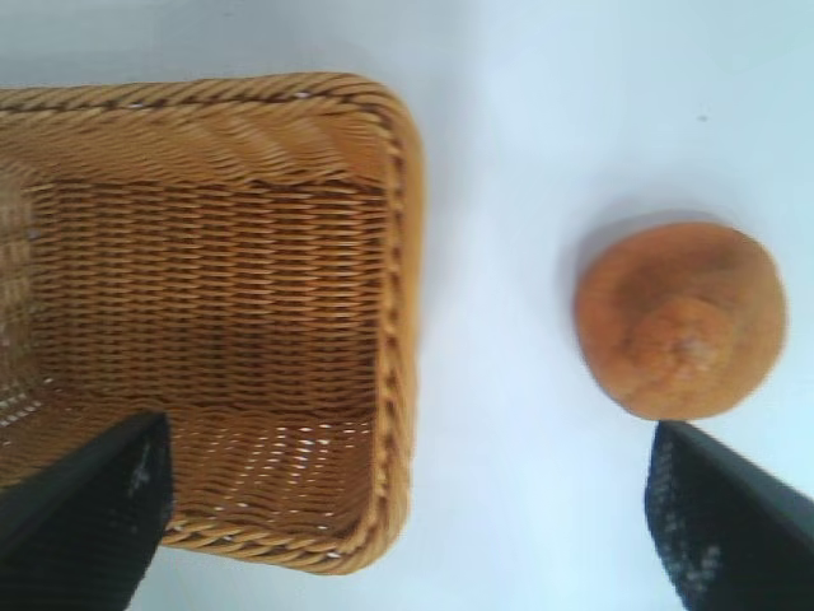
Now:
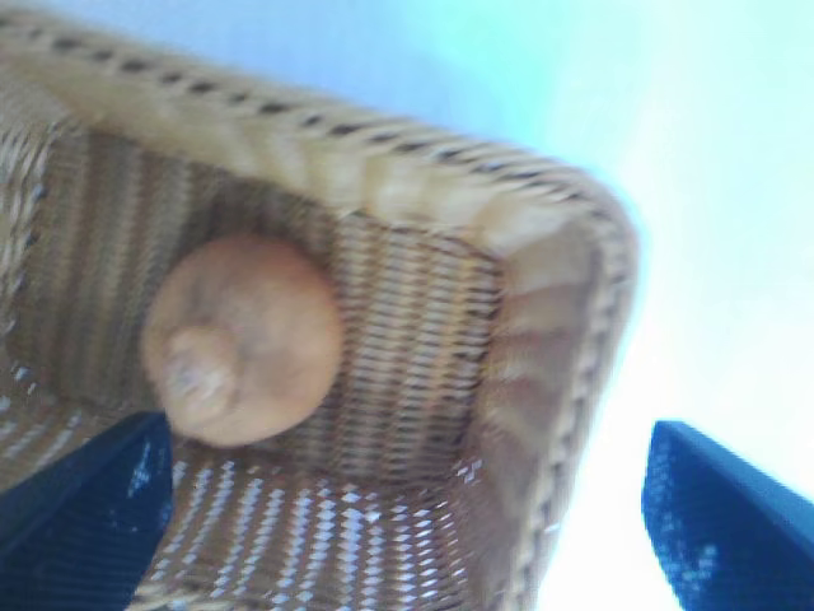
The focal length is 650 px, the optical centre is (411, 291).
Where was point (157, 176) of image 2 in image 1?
[103, 200]
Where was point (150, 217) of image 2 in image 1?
[106, 233]
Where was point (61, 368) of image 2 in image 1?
[73, 369]
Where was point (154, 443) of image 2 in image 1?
on the gripper
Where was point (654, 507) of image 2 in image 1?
on the gripper
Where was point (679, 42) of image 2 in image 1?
out of view
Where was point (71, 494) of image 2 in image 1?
on the gripper
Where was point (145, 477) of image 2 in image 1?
on the gripper
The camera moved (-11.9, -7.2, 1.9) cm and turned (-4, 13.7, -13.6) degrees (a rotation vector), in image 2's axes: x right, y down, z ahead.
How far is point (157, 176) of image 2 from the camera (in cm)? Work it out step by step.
In image 1: (103, 200)
Lens distortion: small
Corrected for the turn = (103, 200) rotated by (4, -13.7, 13.6) degrees = (-79, 32)
Parallax in x = -79 − 157 = -236 px
Pixels from centre = -79 − 411 = -490 px
Depth = (focal length × move right − pixels from centre × move ahead) ÷ parallax = (650 × (-11.9) − (-490) × 1.9) ÷ (-236) = (-7735 − (-931)) ÷ (-236) = -6804 ÷ (-236) = 28.8 cm
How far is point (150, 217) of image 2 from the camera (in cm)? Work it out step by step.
In image 1: (106, 233)
Lens distortion: small
Corrected for the turn = (106, 233) rotated by (4, -13.7, 13.6) degrees = (-83, 71)
Parallax in x = -83 − 150 = -233 px
Pixels from centre = -83 − 411 = -494 px
Depth = (focal length × move right − pixels from centre × move ahead) ÷ parallax = (650 × (-11.9) − (-494) × 1.9) ÷ (-233) = (-7735 − (-938.6)) ÷ (-233) = -6796.4 ÷ (-233) = 29.2 cm
